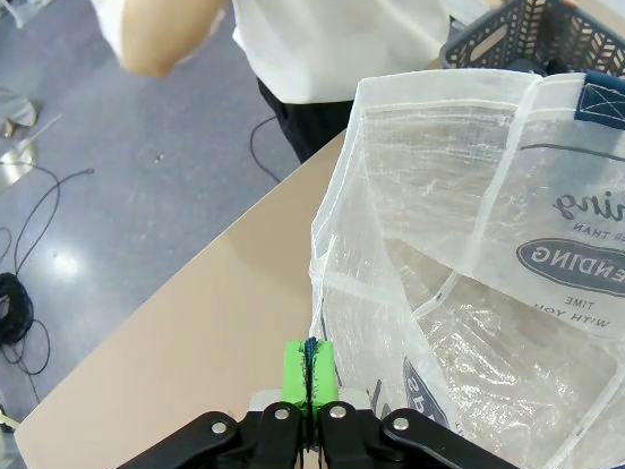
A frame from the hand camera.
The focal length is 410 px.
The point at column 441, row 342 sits 39.8 cm from the camera.
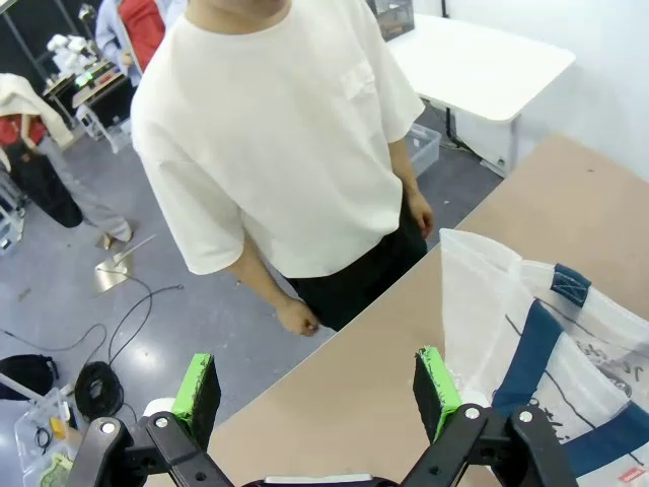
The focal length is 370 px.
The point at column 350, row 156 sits 53.2 cm from the camera.
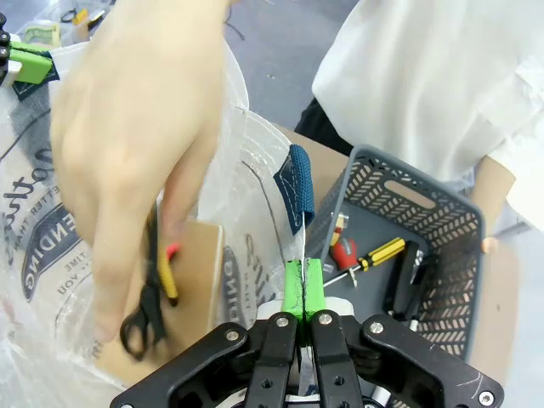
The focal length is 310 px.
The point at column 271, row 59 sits 195.3 cm from the camera.
